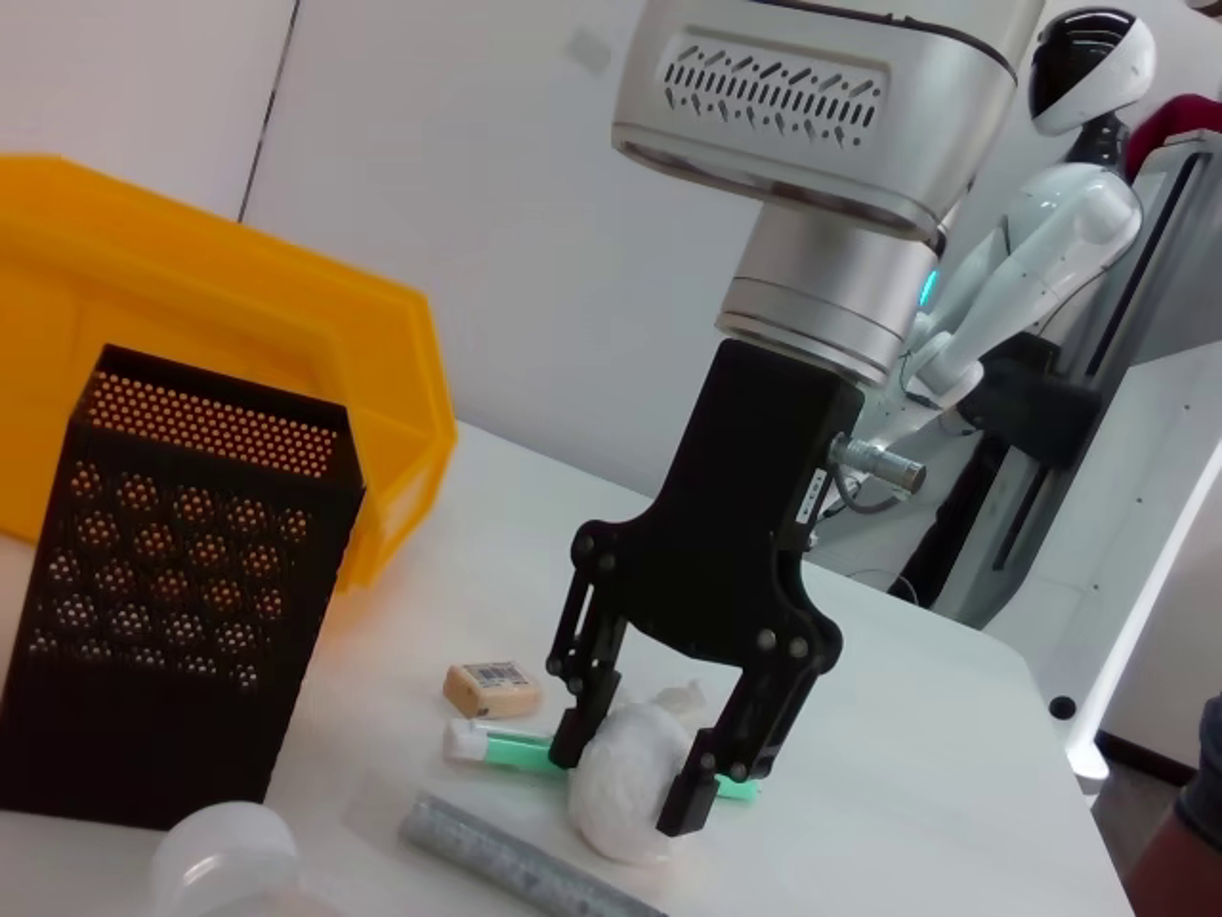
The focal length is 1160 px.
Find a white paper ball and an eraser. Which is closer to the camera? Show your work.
White paper ball: at (640, 791), depth ~ 36.3 cm
Eraser: at (491, 690), depth ~ 42.8 cm
Compare the depths: 36.3 < 42.8
Answer: white paper ball
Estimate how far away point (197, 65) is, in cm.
68.2
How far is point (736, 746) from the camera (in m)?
0.339
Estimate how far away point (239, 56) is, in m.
0.725
